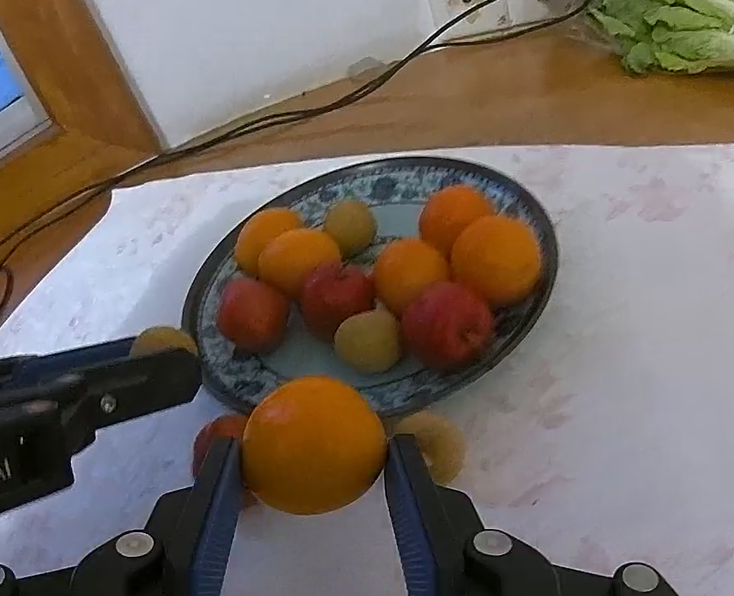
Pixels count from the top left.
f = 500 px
Operator: I'd like to know which is nearer the camera: the point at (x=641, y=360) or the blue-patterned plate seen at (x=233, y=380).
Robot: Should be the point at (x=641, y=360).
Operator: The point at (x=214, y=537): more than 200mm from the lens or not? Return a boolean.
Robot: False
Operator: What distance separates the point at (x=98, y=199) from the camera?
Robot: Depth: 473mm.
Operator: Of the point at (x=276, y=459) and the point at (x=52, y=64), which lies nearer to the camera?
Robot: The point at (x=276, y=459), it seems.
Operator: Can you tell how far the point at (x=335, y=228) is from the camera?
Robot: The camera is 241mm from the point at (x=335, y=228).
Operator: distance from camera to the point at (x=94, y=181)?
Robot: It's 502mm away.
Operator: How far is the blue-patterned plate seen at (x=233, y=380) from the point at (x=94, y=181)?
Robot: roughly 425mm
